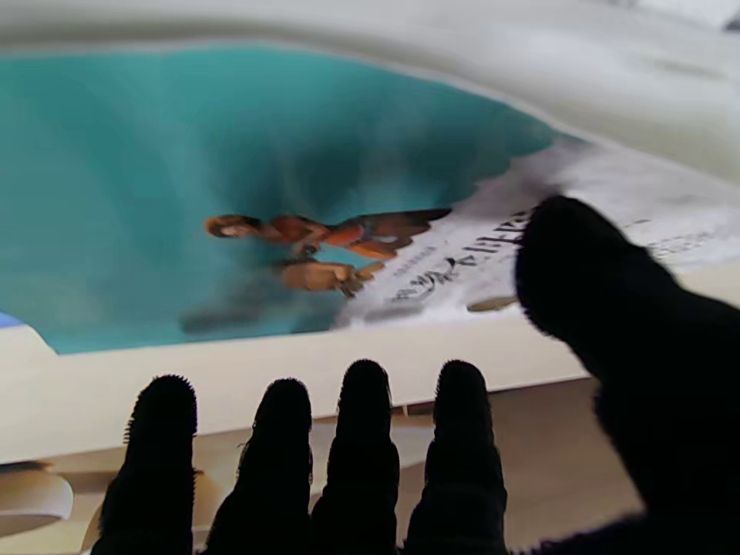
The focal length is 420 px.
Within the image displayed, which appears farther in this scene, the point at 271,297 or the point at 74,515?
the point at 74,515

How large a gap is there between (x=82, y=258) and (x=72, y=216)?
2.1 cm

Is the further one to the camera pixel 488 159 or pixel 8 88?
pixel 488 159

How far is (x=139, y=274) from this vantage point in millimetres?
155

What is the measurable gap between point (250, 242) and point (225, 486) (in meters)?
0.328

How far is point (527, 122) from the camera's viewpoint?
12.2 centimetres

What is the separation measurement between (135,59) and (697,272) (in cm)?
27.6

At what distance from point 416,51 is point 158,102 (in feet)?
0.209

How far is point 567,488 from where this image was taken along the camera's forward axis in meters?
0.383

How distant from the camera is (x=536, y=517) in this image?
0.367m

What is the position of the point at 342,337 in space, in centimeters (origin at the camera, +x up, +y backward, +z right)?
(-3.2, -22.5, -1.5)

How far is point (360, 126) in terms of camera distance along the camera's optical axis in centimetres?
11.5

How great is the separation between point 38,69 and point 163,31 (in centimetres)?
3.0

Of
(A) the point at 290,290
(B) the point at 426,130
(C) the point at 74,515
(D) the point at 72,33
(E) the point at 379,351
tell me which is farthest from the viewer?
(C) the point at 74,515

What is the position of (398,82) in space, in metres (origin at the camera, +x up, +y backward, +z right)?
(0.049, -0.105, 0.007)

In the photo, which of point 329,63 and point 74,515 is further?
point 74,515

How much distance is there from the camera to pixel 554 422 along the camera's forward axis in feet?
1.407

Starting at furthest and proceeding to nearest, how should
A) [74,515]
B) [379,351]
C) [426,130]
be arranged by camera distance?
1. [74,515]
2. [379,351]
3. [426,130]

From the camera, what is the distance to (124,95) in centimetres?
9.9

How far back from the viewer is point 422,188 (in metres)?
0.139

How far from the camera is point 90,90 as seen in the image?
97mm

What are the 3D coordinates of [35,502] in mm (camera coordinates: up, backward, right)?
(-195, -357, -290)

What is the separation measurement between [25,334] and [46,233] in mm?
73
